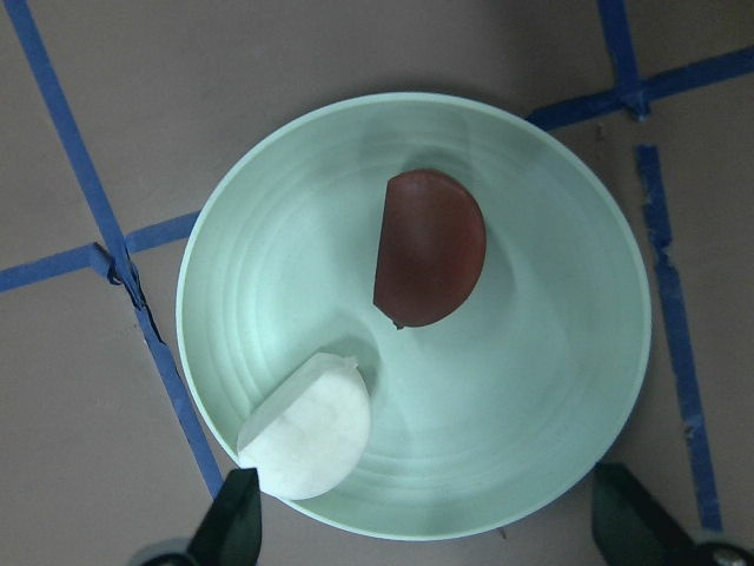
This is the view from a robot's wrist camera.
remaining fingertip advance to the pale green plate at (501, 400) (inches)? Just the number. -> 3.9
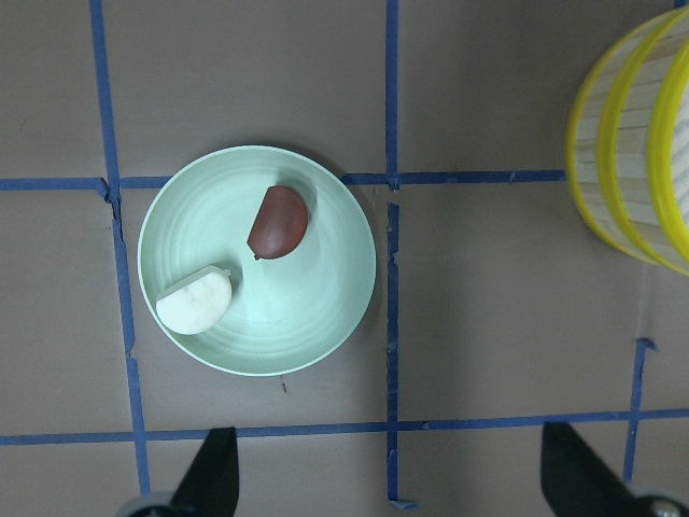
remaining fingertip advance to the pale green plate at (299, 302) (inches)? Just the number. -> 11.6
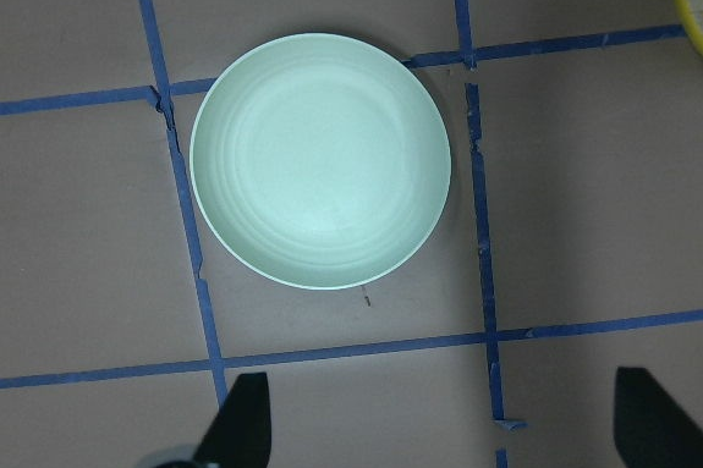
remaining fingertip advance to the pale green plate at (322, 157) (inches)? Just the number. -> 12.0
